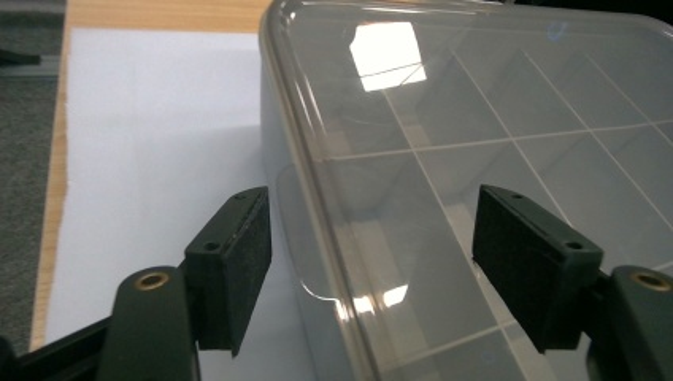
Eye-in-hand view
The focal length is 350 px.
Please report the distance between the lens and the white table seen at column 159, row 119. Approximately 20.5 cm
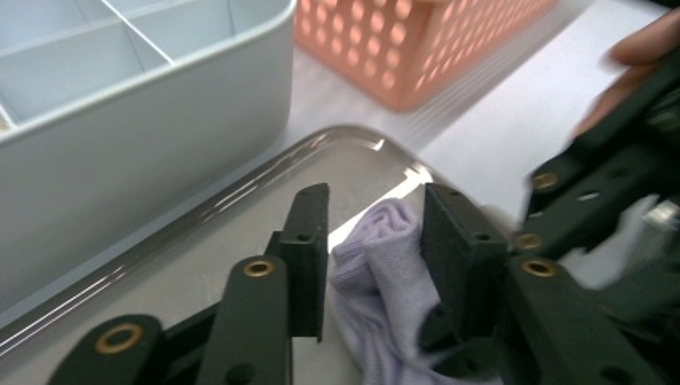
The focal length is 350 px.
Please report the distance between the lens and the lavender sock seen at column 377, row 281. Approximately 11.0 cm
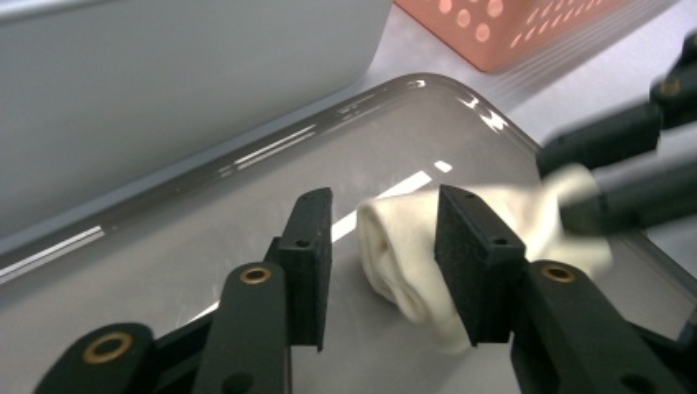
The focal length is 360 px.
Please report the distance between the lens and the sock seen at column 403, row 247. Approximately 9.6 cm
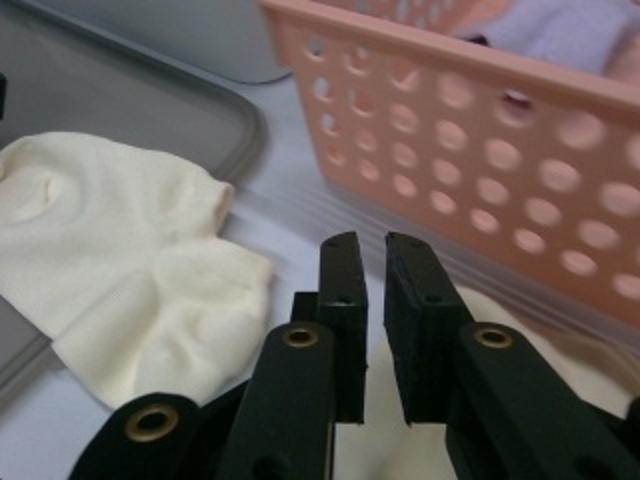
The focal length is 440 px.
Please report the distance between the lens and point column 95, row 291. Approximately 15.5 cm
